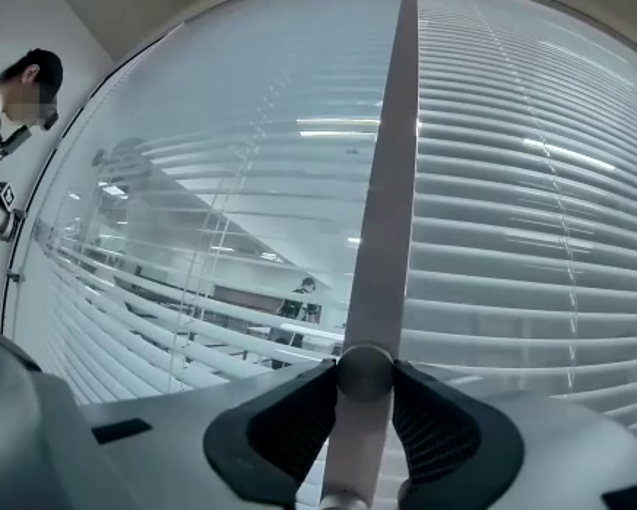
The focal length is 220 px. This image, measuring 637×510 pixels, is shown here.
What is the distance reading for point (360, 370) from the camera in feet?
0.35

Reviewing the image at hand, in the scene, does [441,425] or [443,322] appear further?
[443,322]

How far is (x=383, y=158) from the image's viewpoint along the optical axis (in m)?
0.15

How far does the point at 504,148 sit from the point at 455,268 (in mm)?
138

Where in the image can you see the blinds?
(206,282)

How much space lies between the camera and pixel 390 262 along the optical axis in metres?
0.13

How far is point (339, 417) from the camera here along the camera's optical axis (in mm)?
107

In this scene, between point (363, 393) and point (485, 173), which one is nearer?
point (363, 393)

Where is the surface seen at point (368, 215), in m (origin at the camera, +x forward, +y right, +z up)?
(0.140, 0.033, 0.026)

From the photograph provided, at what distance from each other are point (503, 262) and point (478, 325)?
49 millimetres

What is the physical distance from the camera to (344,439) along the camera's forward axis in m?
0.11

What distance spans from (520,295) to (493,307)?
25 mm

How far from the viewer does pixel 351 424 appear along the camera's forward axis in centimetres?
10.5

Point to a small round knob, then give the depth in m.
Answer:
(365, 364), 0.107 m

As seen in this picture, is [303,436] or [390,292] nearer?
[303,436]

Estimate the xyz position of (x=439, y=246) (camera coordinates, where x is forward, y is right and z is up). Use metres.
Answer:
(0.141, 0.085, 0.006)

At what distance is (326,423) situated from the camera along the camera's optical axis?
0.332ft

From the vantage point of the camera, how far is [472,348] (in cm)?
11.6

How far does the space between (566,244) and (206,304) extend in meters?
0.31

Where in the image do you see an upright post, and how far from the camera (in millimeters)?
[393,141], 155 millimeters
